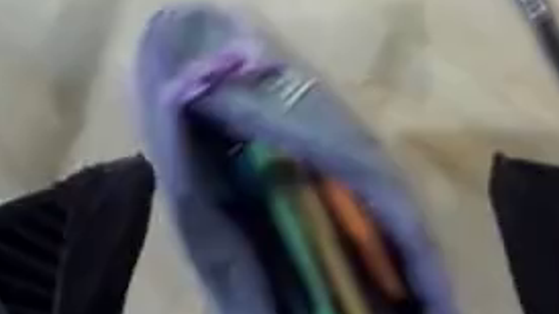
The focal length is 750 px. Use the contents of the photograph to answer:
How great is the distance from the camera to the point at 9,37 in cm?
40.8

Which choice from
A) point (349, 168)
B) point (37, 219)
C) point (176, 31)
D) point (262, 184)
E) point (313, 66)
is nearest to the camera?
point (37, 219)

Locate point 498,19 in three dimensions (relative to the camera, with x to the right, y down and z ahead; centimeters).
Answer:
(11.2, -7.0, 37.3)

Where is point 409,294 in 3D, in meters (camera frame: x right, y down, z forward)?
(0.061, 0.065, 0.353)

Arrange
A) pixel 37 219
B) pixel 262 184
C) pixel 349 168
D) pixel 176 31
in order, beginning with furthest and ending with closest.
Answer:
pixel 262 184
pixel 176 31
pixel 349 168
pixel 37 219

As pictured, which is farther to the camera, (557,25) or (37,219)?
(557,25)

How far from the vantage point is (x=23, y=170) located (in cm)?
40.7

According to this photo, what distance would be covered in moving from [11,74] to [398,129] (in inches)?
8.24

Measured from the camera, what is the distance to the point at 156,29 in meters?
0.33

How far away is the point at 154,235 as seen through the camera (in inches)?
15.66

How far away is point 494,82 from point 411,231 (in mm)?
127

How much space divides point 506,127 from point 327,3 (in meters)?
0.11

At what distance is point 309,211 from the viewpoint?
13.99 inches

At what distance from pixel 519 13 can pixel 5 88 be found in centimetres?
27.4

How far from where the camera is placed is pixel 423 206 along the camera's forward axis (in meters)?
0.38

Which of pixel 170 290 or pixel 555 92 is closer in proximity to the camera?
pixel 555 92

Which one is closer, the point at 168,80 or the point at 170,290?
the point at 168,80

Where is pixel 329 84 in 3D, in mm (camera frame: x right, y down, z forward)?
(26, -38, 385)

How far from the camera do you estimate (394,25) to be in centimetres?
38.1

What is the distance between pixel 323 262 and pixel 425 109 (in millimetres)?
94

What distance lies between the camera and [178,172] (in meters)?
0.30

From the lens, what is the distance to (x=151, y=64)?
0.31m

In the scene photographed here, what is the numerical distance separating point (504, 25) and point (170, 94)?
0.18 m
